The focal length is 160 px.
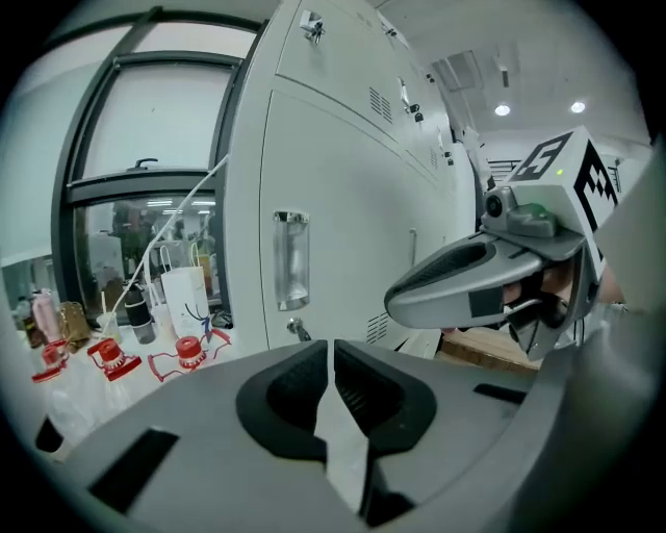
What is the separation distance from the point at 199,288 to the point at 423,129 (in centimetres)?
95.2

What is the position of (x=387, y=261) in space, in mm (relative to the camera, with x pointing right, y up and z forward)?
(104, 3, 288)

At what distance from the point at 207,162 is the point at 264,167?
34.31 inches

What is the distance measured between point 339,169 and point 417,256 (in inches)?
11.70

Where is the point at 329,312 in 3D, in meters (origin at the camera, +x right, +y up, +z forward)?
(-0.005, -0.070, 0.217)

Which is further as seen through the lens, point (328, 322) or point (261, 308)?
point (328, 322)

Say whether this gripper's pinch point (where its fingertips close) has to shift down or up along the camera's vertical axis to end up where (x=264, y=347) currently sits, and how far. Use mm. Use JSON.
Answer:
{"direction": "down", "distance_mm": 44}

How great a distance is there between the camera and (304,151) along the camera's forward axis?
0.522 feet

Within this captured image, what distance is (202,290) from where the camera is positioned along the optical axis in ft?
1.705

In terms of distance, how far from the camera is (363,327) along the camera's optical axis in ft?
0.892

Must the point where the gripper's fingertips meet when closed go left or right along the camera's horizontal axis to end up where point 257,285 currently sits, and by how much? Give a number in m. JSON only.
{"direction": "left", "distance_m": 0.084}

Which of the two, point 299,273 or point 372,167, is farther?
point 372,167

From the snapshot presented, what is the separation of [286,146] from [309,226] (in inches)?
3.72

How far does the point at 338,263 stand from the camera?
21.6 cm

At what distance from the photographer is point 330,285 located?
0.211 m

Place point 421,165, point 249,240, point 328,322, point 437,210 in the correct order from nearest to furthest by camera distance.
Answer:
point 249,240, point 328,322, point 421,165, point 437,210

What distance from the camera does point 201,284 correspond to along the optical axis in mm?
520

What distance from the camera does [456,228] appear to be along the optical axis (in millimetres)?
677

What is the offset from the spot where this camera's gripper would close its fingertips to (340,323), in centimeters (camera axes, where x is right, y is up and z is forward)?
(0.5, -3.9, 12.4)

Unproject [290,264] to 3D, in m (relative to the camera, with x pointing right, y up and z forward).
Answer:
(-0.047, -0.002, 0.172)

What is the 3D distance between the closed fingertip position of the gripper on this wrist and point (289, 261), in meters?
0.099

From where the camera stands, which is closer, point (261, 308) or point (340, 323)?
point (261, 308)

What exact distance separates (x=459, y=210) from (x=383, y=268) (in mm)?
758

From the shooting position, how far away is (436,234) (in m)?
0.459

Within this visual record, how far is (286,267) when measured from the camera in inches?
6.67

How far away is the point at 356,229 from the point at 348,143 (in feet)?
0.422

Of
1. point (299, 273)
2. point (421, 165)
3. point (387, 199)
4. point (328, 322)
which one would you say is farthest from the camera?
point (421, 165)
